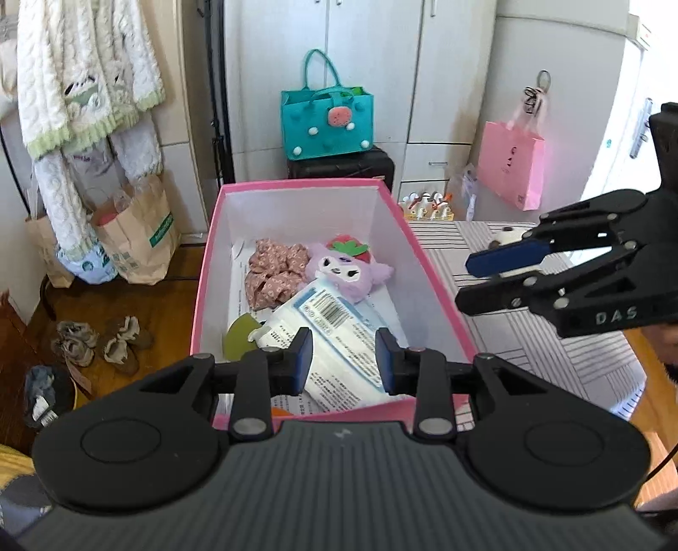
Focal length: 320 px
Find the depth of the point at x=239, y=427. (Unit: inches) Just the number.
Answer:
2.3
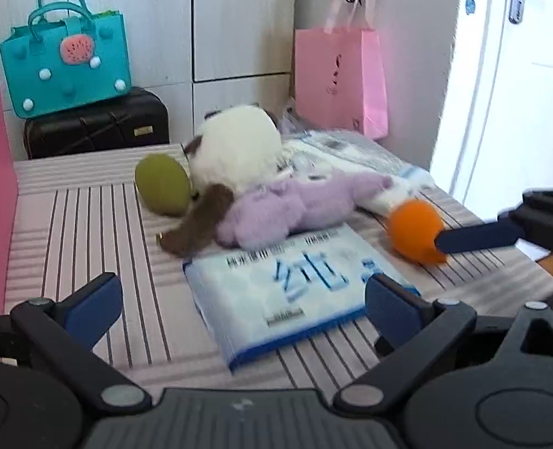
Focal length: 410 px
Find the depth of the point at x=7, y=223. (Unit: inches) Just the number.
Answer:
9.9
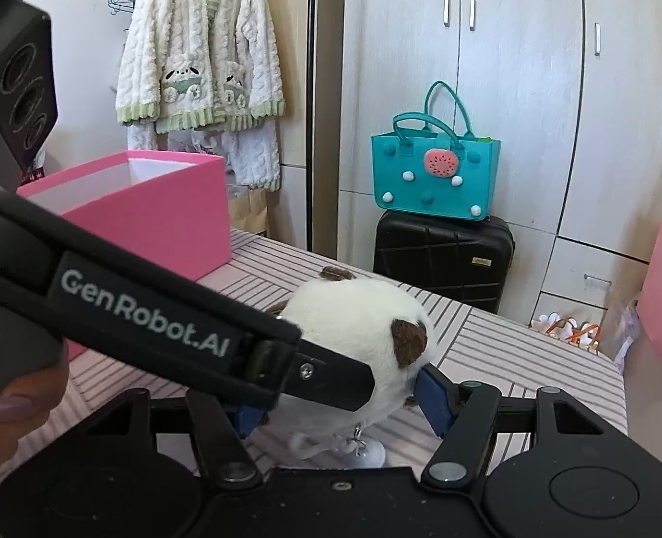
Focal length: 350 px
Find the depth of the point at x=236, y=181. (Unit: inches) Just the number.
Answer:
56.9
